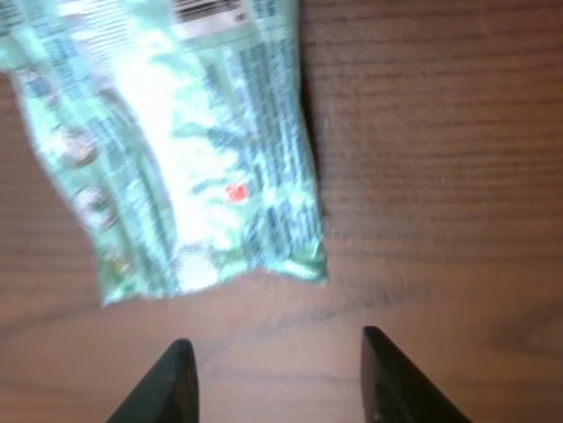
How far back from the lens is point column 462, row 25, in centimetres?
12.9 centimetres
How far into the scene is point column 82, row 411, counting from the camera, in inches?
9.5 inches
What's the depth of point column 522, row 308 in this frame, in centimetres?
19.9 centimetres
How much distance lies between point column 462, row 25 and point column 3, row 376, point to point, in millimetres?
235 millimetres
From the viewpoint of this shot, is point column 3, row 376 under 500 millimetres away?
yes
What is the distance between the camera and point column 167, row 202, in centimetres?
12.9 centimetres
